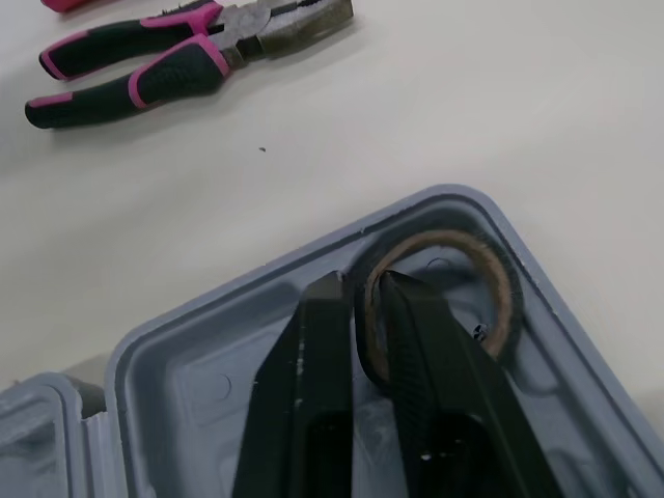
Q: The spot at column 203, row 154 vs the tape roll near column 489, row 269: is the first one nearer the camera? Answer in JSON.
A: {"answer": false}
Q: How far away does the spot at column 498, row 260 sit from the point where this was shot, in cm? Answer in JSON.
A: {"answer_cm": 9.9}
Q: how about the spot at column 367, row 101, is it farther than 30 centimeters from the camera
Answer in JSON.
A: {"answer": false}
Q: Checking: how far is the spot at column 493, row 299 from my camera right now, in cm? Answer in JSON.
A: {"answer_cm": 10.0}
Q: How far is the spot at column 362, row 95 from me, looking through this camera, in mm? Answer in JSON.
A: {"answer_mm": 152}
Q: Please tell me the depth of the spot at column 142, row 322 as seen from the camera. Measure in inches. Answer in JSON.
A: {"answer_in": 5.5}
